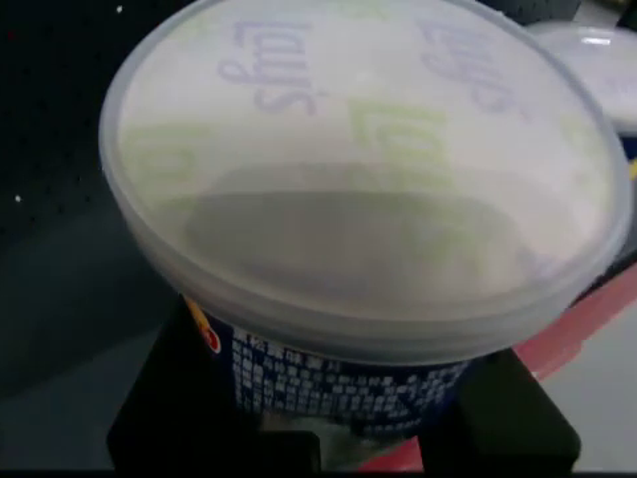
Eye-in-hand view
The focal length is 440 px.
Q1. what is distance between the surface at x=150, y=306 and the surface at x=12, y=98
A1. About 7.4 inches

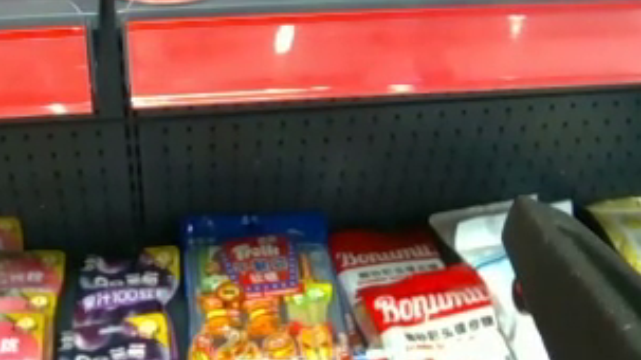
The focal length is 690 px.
Q2. what is distance between the surface at x=354, y=308 and the surface at x=381, y=198
A2. About 6.7 inches

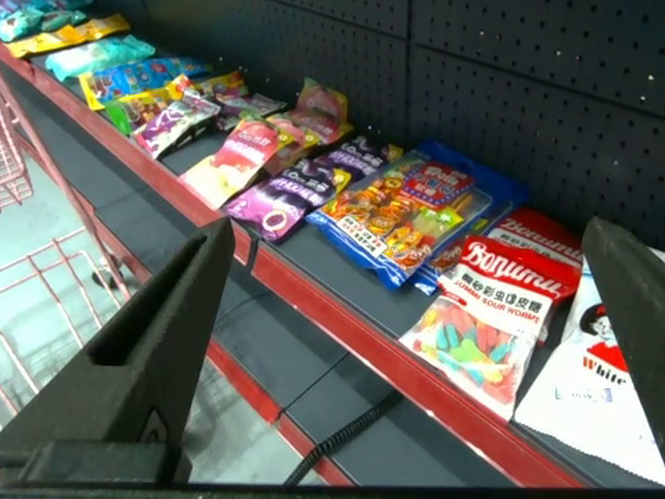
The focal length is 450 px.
Q3. what is distance between the surface at x=409, y=193 and the surface at x=81, y=147
A3. About 53.7 inches

